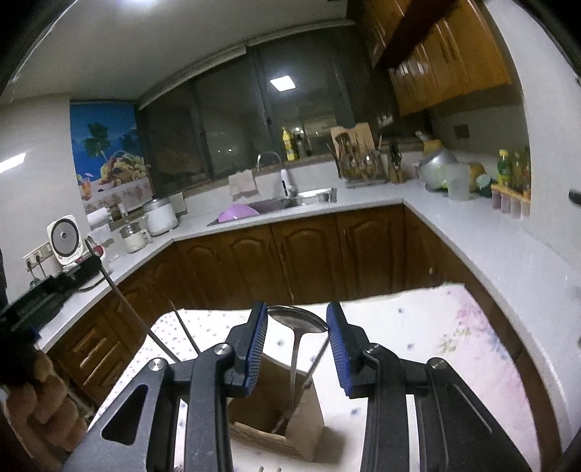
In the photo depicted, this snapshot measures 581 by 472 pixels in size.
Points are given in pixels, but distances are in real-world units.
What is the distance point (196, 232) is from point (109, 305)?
0.703 meters

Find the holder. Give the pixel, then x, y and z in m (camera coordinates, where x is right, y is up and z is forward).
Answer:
[309, 410], at (0.014, -0.157, 0.176)

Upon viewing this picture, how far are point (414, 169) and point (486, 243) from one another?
1122 millimetres

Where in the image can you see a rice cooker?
(67,240)

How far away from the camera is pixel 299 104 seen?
1510 millimetres

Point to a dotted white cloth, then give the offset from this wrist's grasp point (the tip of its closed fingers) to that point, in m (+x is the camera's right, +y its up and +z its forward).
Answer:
(418,345), offset (0.214, -0.132, 0.193)

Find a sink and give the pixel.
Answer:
(312, 198)

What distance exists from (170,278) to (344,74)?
1975 mm

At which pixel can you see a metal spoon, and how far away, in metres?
(298, 321), 0.131 metres

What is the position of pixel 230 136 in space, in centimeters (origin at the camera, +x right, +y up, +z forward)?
(-56.3, 97.6, 170.7)

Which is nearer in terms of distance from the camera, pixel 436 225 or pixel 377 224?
pixel 436 225

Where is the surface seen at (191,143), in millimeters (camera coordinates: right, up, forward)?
(-978, 998, 1777)

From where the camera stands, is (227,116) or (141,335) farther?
(227,116)

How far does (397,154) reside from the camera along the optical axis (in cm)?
120.3

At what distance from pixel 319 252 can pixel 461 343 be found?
0.956m

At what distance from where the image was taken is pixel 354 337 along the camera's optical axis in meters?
0.088

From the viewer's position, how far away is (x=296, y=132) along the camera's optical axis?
1.595 meters

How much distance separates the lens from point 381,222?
42.58 inches

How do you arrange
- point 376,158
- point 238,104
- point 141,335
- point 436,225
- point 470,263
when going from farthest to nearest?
point 238,104
point 376,158
point 141,335
point 436,225
point 470,263

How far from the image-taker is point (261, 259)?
1292 mm

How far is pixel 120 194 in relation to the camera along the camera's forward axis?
1.529m

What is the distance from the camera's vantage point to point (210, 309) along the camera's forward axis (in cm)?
156.3
